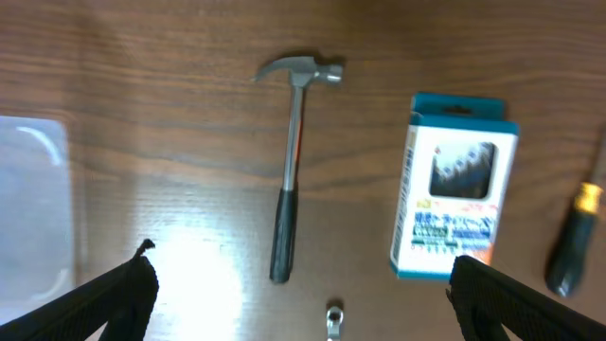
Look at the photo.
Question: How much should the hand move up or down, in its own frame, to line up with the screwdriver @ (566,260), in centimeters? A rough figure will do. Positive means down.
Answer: 11

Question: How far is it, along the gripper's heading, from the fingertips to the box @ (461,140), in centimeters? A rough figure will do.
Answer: 15

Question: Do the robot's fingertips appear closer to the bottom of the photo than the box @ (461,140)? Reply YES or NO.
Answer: YES

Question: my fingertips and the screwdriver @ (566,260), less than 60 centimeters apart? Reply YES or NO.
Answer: YES

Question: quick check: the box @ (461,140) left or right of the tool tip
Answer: right

